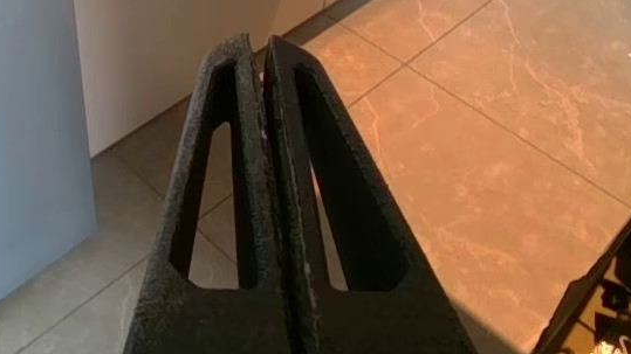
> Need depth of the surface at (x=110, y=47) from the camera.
1.060 m
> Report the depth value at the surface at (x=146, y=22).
1.093 m
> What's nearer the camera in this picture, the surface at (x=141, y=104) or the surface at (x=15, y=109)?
the surface at (x=15, y=109)
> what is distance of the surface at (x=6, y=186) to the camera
0.942 m
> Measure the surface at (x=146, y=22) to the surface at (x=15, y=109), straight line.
0.292 m
